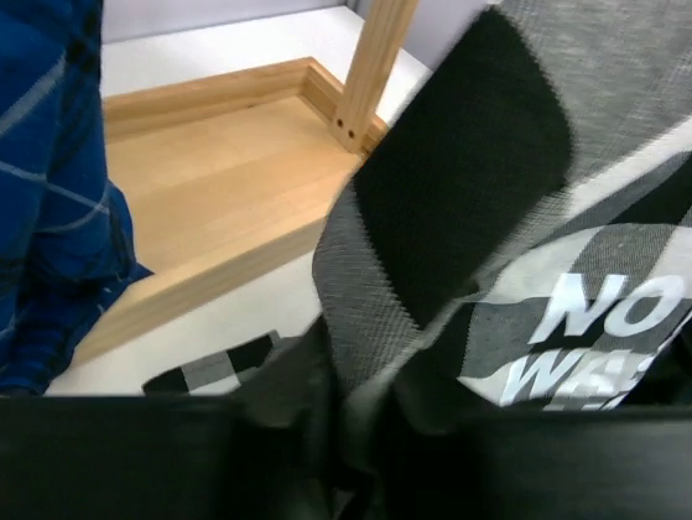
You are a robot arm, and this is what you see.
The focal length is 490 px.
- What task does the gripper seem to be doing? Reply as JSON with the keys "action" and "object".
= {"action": "picking up or moving", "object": "checked cloth"}
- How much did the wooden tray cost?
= The photo can't show what the tray cost.
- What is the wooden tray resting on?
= A white surface
- With the fabric seen at (469, 203) as zero, what's the depth of point (84, 180) in cm? Leave out the unit.
= 11.8
